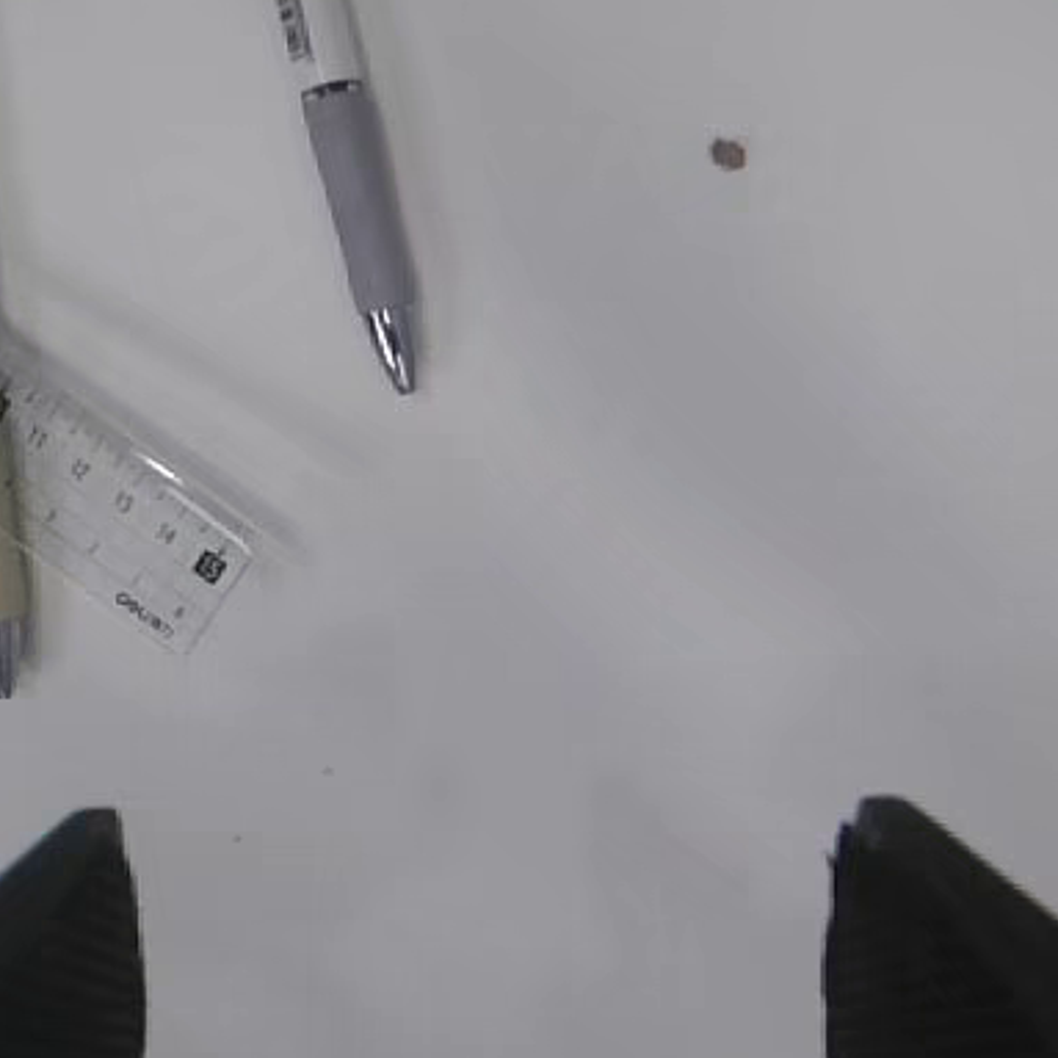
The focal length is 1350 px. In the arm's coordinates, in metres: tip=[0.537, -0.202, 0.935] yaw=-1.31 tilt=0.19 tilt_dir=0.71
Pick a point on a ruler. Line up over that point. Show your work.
Ruler: pixel (136, 526)
Going straight down, the gripper lands at: (525, 502)
Offset right in the image ≈ -0.071 m
Offset up in the image ≈ -0.002 m
Image right, in the arm's axes = (cos(yaw), sin(yaw)) = (cos(-1.31), sin(-1.31)) = (0.258, -0.966)
Image up, in the arm's axes = (-sin(yaw), cos(yaw)) = (0.966, 0.258)
Move = offset right × image right + offset up × image up = -0.071 × (0.258, -0.966) + (-0.002) × (0.966, 0.258) = (-0.020, 0.068) m
New position = tip + move = (0.537, -0.202) + (-0.020, 0.068) = (0.517, -0.134) m
Length of the move = √((-0.020)² + 0.068²) = 0.071 m
Lined up before moving (within 0.02 m)? 0.071 ≥ 0.02, so no
